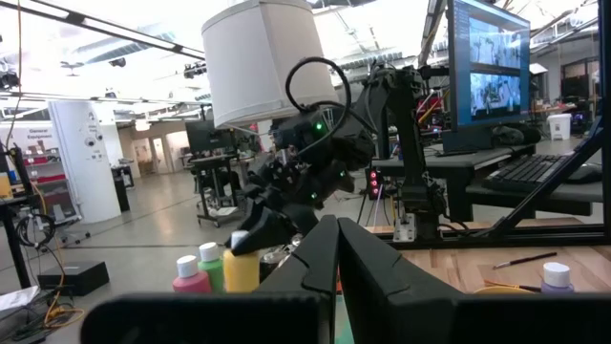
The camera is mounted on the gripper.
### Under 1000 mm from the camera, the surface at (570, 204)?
Yes.

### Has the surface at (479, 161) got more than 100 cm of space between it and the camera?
No.

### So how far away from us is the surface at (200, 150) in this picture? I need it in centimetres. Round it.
360 cm.

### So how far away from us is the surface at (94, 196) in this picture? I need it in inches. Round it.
165 in.

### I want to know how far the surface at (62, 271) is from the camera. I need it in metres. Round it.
2.60 m.

